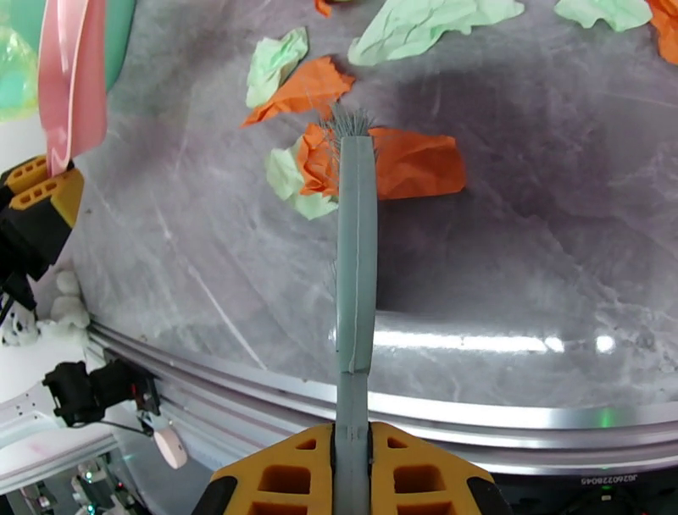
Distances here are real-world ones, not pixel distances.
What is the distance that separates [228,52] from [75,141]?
0.16 m

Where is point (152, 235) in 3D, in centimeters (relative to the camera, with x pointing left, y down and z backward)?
(21.2, -2.5, -34.5)

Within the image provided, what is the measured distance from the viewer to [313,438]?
0.08m

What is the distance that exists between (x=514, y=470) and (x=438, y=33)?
272 millimetres

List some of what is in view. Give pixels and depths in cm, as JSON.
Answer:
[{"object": "aluminium rail", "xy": [508, 415], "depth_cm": 18.2}, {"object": "brush", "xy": [355, 255], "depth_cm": 8.3}]

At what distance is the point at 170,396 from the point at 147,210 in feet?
0.77

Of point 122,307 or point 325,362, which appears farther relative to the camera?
point 122,307

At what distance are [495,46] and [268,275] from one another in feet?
0.70

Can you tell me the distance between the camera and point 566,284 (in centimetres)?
15.6

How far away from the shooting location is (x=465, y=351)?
19.1 cm

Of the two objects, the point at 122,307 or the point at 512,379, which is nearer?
the point at 512,379

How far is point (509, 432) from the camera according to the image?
0.18 metres

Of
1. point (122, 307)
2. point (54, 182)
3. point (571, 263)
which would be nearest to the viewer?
point (571, 263)

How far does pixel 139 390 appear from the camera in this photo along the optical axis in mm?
425

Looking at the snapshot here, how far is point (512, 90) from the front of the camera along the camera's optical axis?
154mm

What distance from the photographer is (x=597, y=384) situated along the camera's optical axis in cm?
15.1

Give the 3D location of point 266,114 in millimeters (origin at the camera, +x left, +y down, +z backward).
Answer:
(58, -102, -235)

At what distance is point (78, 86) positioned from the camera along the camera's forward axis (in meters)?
0.12
